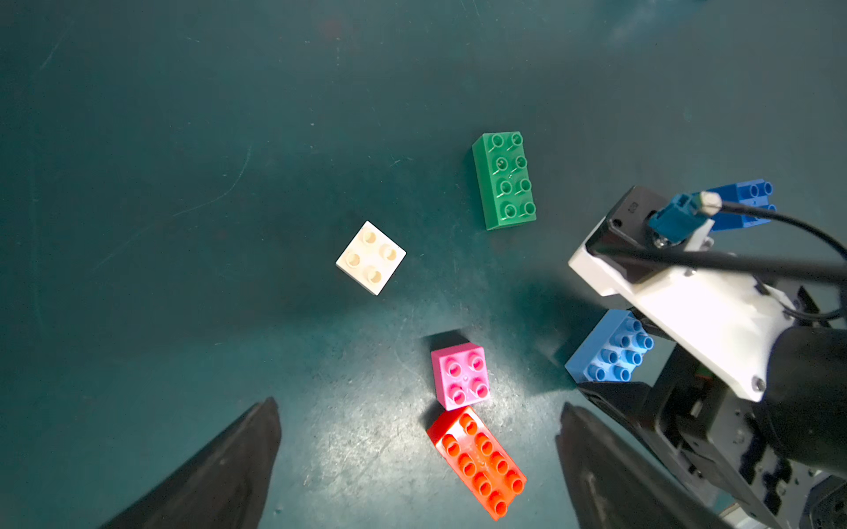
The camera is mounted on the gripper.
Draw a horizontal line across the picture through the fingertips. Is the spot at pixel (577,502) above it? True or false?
false

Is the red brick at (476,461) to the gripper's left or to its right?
right

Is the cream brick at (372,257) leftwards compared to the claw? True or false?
true

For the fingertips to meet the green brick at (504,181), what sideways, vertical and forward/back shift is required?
right by 5.9 centimetres, up by 3.9 centimetres and forward by 14.5 centimetres

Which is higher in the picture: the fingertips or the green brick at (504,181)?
the green brick at (504,181)

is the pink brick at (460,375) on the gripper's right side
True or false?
true

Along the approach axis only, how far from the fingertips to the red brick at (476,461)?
5.1 centimetres

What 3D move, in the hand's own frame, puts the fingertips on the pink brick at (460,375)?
right by 2.6 centimetres, down by 6.0 centimetres and forward by 7.5 centimetres

